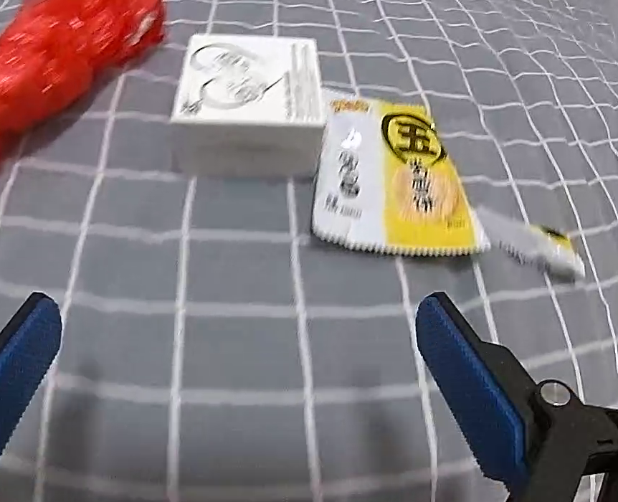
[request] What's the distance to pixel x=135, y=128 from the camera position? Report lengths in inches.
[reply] That's 9 in.
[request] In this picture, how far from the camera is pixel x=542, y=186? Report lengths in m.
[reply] Estimated at 0.26 m.
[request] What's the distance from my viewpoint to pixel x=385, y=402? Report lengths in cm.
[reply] Somewhere near 17 cm.
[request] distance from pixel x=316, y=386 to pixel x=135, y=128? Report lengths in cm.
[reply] It's about 16 cm.
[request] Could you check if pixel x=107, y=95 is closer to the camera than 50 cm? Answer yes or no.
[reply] Yes
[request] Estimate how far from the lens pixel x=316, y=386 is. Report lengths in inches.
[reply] That's 7 in.
